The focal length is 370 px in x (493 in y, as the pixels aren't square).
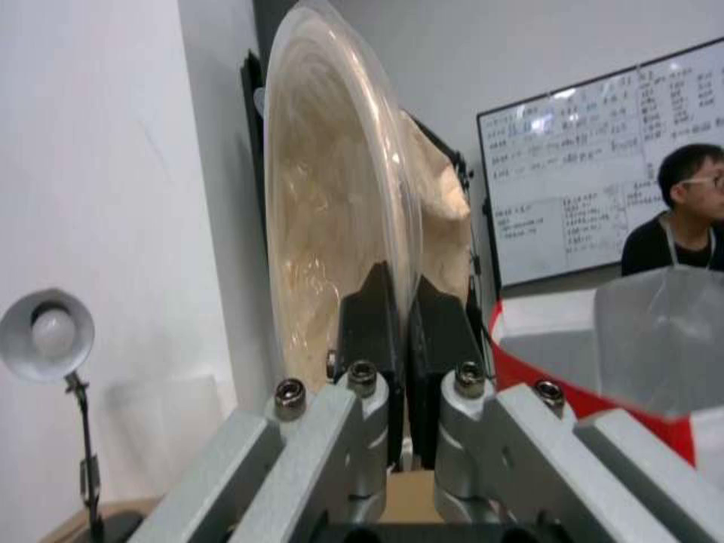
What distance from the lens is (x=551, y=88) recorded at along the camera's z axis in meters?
2.37

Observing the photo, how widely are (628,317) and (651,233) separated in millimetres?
1598

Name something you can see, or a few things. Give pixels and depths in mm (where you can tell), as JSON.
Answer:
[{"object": "bag", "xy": [642, 354], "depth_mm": 360}, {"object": "bowl", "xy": [332, 227]}]

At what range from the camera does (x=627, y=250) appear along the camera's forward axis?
5.432ft

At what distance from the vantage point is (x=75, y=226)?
3.017 feet

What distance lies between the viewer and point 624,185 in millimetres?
2241

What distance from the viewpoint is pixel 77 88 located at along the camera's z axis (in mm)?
882

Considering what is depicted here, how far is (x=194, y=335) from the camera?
869 millimetres

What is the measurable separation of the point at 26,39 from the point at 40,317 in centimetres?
64.1

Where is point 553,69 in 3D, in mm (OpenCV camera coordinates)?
(1246, -1011, 2355)

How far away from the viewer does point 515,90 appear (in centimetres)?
241.3

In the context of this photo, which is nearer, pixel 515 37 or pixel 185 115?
pixel 185 115

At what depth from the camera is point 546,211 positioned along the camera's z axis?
7.641ft

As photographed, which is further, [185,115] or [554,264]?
[554,264]

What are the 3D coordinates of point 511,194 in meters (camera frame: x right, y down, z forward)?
(0.971, -0.396, 2.359)

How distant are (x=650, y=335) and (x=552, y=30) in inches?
99.39

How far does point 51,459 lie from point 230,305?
623 mm

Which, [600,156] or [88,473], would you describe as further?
[600,156]
